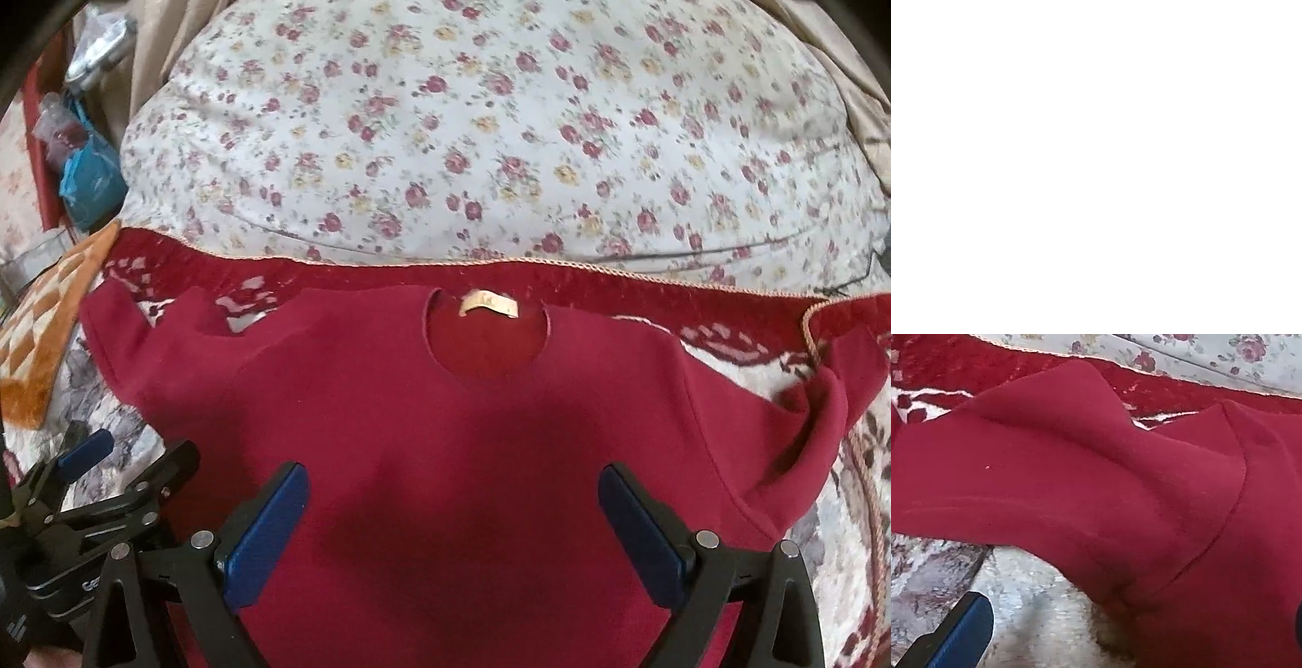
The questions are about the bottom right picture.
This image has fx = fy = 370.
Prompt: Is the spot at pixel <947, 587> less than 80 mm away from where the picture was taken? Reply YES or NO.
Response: NO.

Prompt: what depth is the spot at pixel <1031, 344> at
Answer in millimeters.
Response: About 391 mm.

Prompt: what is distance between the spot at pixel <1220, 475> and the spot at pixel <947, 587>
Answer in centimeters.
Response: About 13.8 cm.

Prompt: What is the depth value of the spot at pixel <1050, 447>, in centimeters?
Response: About 19.2 cm.

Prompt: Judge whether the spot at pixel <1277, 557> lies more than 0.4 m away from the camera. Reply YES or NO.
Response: NO.

